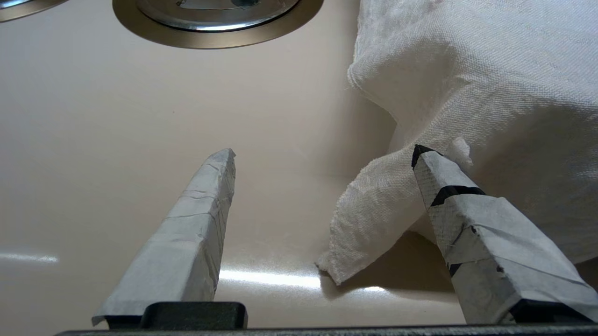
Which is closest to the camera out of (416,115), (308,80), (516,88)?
(516,88)

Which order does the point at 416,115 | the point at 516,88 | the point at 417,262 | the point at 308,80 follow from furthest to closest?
the point at 308,80 → the point at 417,262 → the point at 416,115 → the point at 516,88

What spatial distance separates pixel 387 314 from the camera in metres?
0.177

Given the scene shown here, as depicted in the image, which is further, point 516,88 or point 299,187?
point 299,187

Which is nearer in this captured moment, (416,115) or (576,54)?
(576,54)

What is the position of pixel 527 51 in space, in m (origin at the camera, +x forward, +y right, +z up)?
(0.110, 0.085, 0.044)

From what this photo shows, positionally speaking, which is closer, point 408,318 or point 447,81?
point 447,81

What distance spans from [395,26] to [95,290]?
0.237 meters

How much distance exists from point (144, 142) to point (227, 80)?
9.5cm

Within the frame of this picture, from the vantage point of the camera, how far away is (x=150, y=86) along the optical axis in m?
0.280

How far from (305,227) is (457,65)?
0.135 m

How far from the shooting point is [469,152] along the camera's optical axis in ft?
0.371

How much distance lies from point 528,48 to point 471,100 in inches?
1.21

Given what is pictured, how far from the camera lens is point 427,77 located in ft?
0.441

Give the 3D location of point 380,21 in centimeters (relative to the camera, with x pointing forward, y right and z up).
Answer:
(18.7, 5.0, 9.3)

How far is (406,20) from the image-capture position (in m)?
0.155

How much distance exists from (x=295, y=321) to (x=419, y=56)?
6.22 inches

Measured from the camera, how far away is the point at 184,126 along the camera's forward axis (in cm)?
25.4

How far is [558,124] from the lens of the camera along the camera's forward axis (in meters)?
0.102

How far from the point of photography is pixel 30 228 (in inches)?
8.00

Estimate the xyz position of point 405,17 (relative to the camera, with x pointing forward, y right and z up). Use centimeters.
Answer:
(15.8, 5.6, 8.1)

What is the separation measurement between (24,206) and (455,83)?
0.283 metres

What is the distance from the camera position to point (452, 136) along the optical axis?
0.115m
